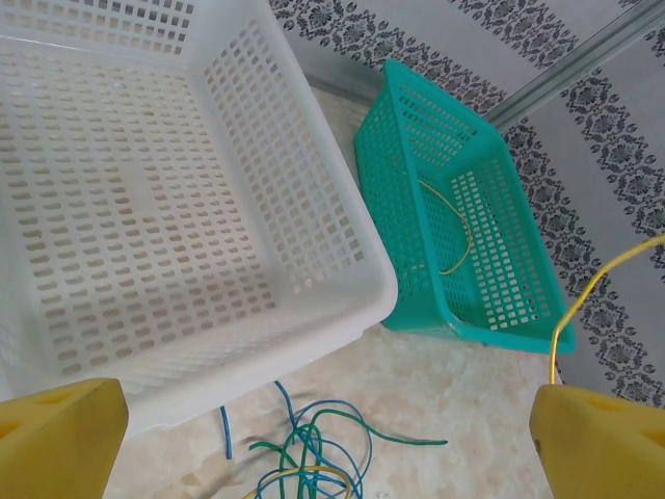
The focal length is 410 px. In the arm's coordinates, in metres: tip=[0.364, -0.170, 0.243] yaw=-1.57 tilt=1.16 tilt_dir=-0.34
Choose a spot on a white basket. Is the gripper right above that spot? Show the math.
White basket: pixel (192, 250)
Spot straight below the gripper: (95, 472)
Error right in the image ≈ 0.024 m
Error up in the image ≈ 0.165 m
Image right, in the arm's axes = (cos(yaw), sin(yaw)) = (cos(-1.57), sin(-1.57)) = (0.001, -1.000)
Image up, in the arm's axes = (-sin(yaw), cos(yaw)) = (1.000, 0.001)
Move = error right * image right + error up * image up = 0.024 * (0.001, -1.000) + 0.165 * (1.000, 0.001) = (0.165, -0.024) m
New position = tip + move = (0.364, -0.170) + (0.165, -0.024) = (0.529, -0.194) m
Distance to move = sqrt(0.165^2 + (-0.024)^2) = 0.167 m
Lined up (within 0.02 m)? 0.167 >= 0.02, so no
